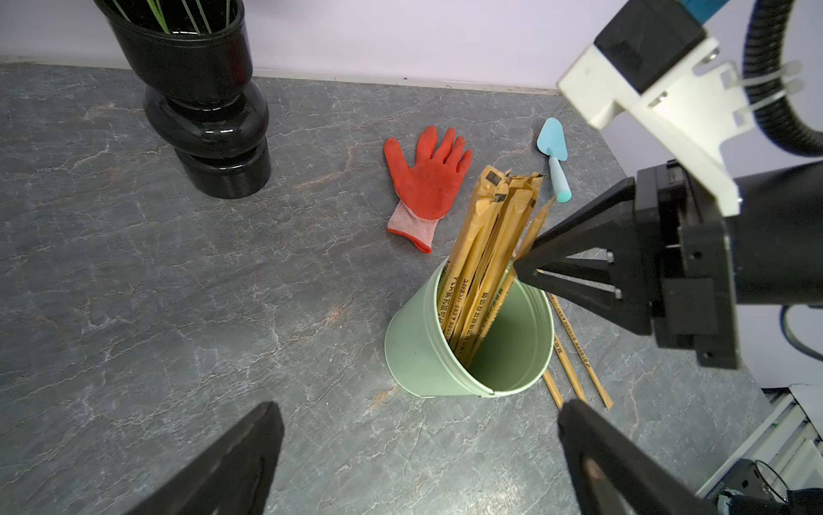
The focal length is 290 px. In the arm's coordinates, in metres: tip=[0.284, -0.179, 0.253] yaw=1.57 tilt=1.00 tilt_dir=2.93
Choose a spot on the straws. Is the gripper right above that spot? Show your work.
Straws: pixel (485, 249)
Spot straight below the gripper: (340, 421)
Error right in the picture ≈ 0.067 m
Error up in the picture ≈ 0.096 m
Picture right, in the arm's axes = (cos(yaw), sin(yaw)) = (cos(1.57), sin(1.57)) = (0.001, 1.000)
Picture up, in the arm's axes = (-sin(yaw), cos(yaw)) = (-1.000, 0.001)
Move = error right × picture right + error up × picture up = 0.067 × (0.001, 1.000) + 0.096 × (-1.000, 0.001) = (-0.096, 0.067) m
New position = tip + move = (0.284, -0.179) + (-0.096, 0.067) = (0.188, -0.112) m
Distance to move = √((-0.096)² + 0.067²) = 0.117 m
Lined up (within 0.02 m)? 0.117 ≥ 0.02, so no
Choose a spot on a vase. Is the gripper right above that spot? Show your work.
Vase: pixel (208, 129)
Spot straight below the gripper: (340, 421)
Error right in the picture ≈ -0.158 m
Error up in the picture ≈ 0.223 m
Picture right, in the arm's axes = (cos(yaw), sin(yaw)) = (cos(1.57), sin(1.57)) = (0.001, 1.000)
Picture up, in the arm's axes = (-sin(yaw), cos(yaw)) = (-1.000, 0.001)
Move = error right × picture right + error up × picture up = -0.158 × (0.001, 1.000) + 0.223 × (-1.000, 0.001) = (-0.223, -0.158) m
New position = tip + move = (0.284, -0.179) + (-0.223, -0.158) = (0.061, -0.337) m
Distance to move = √((-0.223)² + (-0.158)²) = 0.273 m
Lined up (within 0.02 m)? 0.273 ≥ 0.02, so no
